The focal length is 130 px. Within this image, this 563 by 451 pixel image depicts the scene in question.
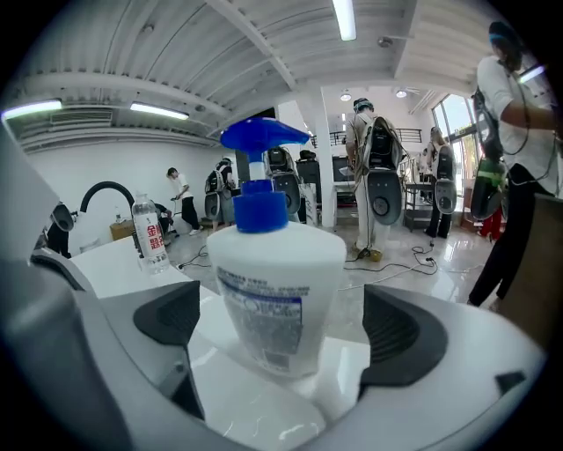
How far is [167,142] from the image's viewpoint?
103.25 inches

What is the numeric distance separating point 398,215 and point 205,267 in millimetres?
2045

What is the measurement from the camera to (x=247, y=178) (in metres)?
3.13

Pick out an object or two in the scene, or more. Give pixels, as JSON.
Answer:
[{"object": "bottle", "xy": [276, 291]}]

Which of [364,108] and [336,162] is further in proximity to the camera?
[336,162]

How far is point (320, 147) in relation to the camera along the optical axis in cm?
207.9

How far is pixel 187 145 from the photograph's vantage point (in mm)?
3166

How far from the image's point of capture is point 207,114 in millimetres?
2437

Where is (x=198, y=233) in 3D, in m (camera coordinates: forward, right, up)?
(2.783, -1.851, -0.313)

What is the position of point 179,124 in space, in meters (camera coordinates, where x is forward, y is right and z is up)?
(2.443, -2.525, 2.426)

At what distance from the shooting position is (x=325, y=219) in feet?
7.41

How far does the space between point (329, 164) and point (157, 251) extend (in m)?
2.39

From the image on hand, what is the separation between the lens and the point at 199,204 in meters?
3.73

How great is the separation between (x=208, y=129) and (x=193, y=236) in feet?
9.23

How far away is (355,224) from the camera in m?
2.23

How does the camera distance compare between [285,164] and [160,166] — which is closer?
[285,164]

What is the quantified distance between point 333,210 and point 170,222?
3177mm

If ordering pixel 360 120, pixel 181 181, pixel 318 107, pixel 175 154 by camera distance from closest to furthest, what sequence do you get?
pixel 360 120 → pixel 318 107 → pixel 181 181 → pixel 175 154
